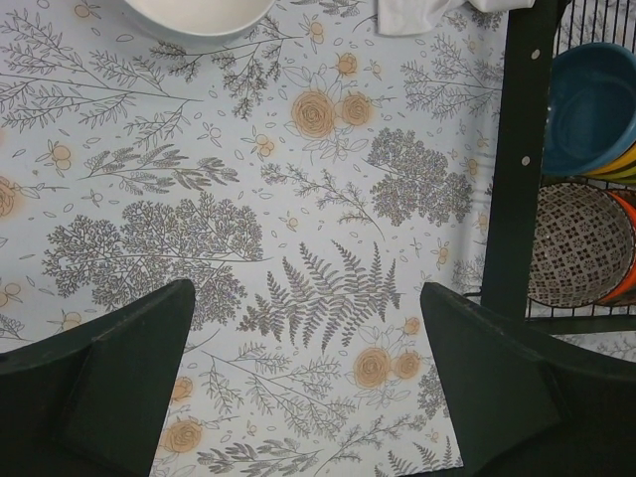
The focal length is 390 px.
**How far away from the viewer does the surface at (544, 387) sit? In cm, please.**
7.2 centimeters

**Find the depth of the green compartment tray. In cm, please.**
I don't see a green compartment tray.

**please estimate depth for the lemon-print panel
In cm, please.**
I don't see any lemon-print panel in this image.

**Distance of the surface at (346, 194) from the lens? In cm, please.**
34.6 centimeters

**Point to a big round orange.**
This image doesn't seem to have a big round orange in it.

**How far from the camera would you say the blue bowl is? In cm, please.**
36.4 centimeters

